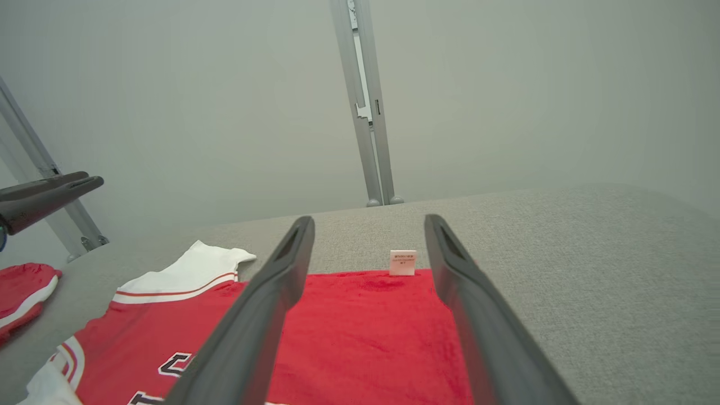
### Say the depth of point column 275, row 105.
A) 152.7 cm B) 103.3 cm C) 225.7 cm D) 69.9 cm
D

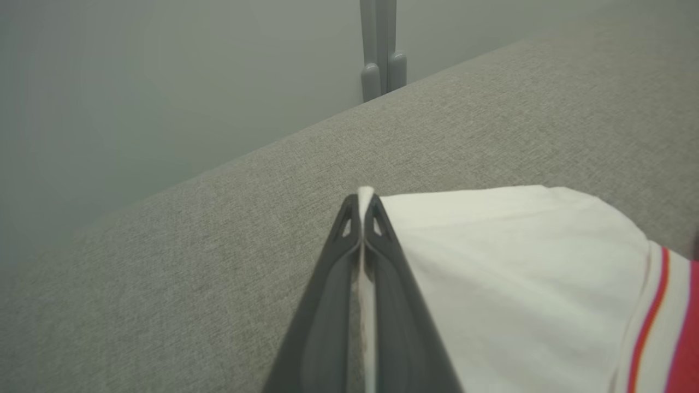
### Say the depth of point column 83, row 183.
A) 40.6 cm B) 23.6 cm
A

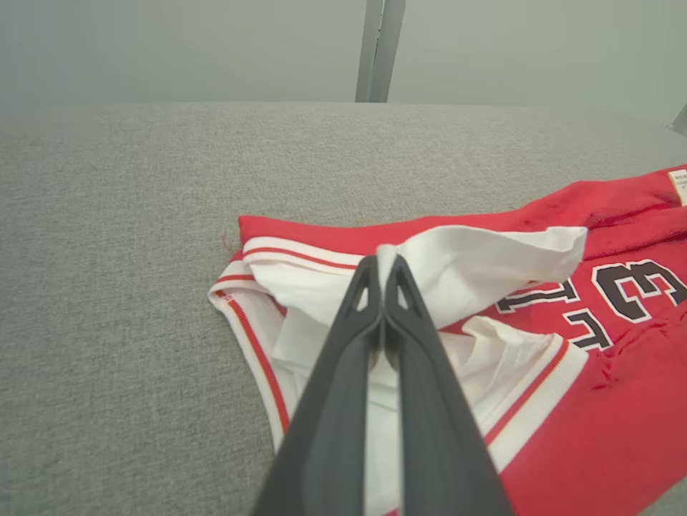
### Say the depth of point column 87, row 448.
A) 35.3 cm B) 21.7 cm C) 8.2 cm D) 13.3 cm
D

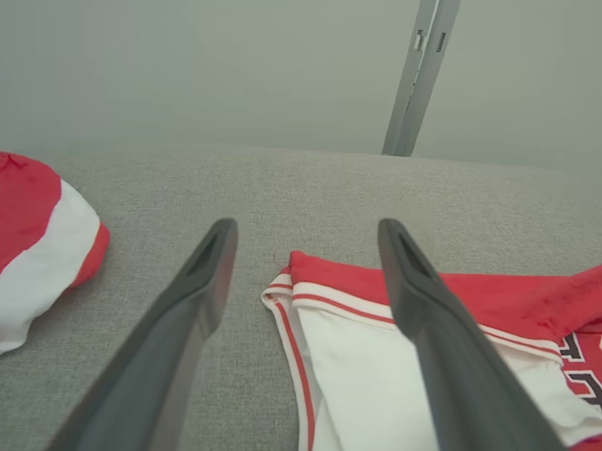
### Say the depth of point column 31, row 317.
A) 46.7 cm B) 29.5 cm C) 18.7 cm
C

